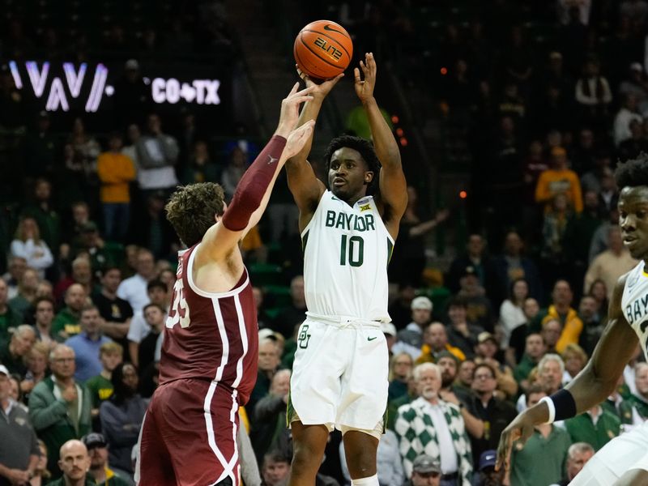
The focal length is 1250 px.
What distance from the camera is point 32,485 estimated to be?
10664 mm

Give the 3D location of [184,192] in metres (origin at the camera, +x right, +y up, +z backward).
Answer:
(-0.77, 0.28, -6.91)

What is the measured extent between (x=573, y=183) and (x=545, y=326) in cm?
391

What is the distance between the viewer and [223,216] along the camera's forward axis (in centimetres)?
638

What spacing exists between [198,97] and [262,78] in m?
1.56

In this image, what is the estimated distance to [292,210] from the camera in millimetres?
17391

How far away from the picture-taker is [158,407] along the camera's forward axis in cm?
661

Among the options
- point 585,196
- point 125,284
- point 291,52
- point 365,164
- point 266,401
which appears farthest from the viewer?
point 291,52

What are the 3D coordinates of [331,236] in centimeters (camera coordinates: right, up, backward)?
(5, 4, -771)

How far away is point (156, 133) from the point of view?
17.1 metres

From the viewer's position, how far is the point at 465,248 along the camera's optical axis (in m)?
18.1

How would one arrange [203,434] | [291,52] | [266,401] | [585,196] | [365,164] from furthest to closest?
1. [291,52]
2. [585,196]
3. [266,401]
4. [365,164]
5. [203,434]

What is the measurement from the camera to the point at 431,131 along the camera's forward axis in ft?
66.4

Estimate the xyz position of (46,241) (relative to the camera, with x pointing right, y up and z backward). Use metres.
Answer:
(-3.39, 0.01, -15.27)

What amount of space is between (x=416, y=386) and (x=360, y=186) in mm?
4144

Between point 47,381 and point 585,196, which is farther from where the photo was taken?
point 585,196

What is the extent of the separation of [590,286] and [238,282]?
9.81 metres

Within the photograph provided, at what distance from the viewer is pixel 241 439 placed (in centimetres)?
924

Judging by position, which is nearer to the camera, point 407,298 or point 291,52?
point 407,298

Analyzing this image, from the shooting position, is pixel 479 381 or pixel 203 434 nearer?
pixel 203 434

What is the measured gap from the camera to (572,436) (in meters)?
12.0

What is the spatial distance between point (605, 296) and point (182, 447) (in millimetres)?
9976

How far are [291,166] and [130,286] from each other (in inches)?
272
